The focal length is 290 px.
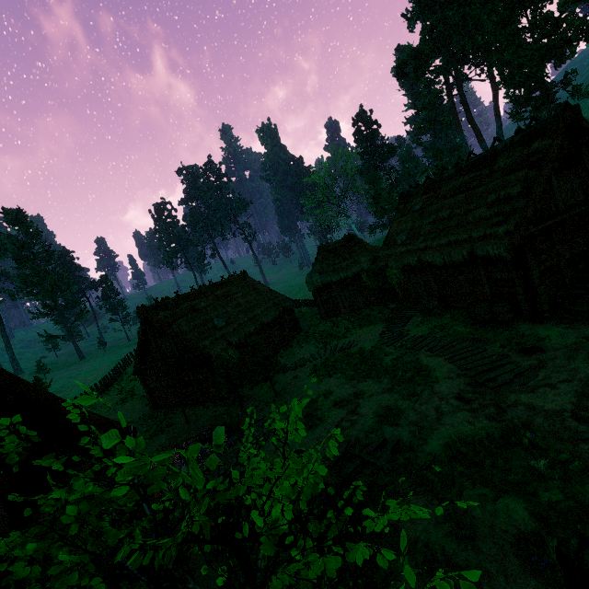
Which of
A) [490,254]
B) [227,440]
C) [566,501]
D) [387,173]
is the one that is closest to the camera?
[566,501]

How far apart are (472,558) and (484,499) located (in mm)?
1180

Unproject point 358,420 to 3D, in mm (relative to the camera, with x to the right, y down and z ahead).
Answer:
(2296, 4509, 10570)

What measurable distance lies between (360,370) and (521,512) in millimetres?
8906

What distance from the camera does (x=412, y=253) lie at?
1911 cm

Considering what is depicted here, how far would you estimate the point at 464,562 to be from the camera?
5227mm

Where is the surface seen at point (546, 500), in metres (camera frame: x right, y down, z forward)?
(4.68, 3.82, 5.47)

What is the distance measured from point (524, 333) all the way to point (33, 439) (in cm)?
1475

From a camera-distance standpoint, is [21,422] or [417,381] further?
[417,381]

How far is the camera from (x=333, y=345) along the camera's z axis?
21156mm

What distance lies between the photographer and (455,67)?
1460 inches

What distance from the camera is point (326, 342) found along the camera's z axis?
72.2 ft

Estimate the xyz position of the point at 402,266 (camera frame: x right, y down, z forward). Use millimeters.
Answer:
(7476, -1941, 20359)

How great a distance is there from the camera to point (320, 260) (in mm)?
27047

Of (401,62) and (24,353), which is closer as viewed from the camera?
(401,62)

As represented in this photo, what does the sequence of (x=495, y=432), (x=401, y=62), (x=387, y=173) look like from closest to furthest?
1. (x=495, y=432)
2. (x=401, y=62)
3. (x=387, y=173)

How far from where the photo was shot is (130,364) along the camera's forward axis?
34.7 meters

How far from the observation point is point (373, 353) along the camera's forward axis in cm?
1548

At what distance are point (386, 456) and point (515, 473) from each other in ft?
9.65

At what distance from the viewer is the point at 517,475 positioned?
6.14 metres

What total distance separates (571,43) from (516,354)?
118ft

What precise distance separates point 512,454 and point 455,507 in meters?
1.89

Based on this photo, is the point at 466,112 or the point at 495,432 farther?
the point at 466,112
